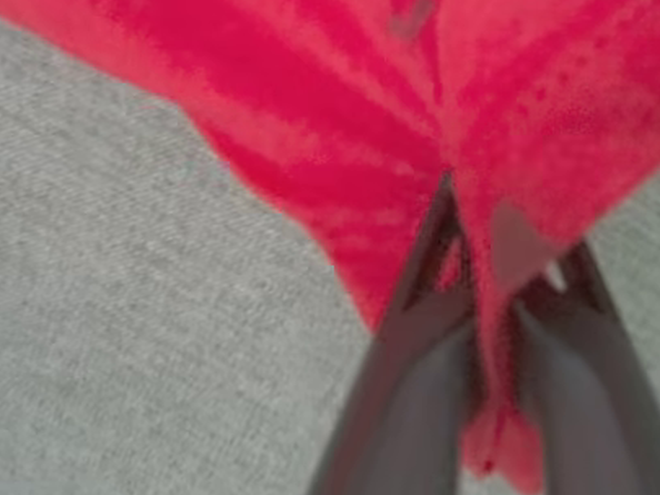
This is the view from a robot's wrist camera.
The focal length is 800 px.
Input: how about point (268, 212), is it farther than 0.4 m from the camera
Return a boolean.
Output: False
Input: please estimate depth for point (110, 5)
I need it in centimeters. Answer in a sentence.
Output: Seen from the camera, point (110, 5) lies at a depth of 13.8 cm.
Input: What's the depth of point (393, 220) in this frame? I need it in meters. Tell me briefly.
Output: Point (393, 220) appears at a camera distance of 0.136 m.
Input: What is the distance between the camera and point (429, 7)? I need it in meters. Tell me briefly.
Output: The camera sees point (429, 7) at a depth of 0.120 m.
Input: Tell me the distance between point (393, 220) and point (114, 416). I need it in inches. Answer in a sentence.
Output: A string stretched from point (393, 220) to point (114, 416) would measure 3.0 in.
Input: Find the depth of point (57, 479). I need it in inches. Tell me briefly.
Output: The distance from the camera to point (57, 479) is 7.6 in.
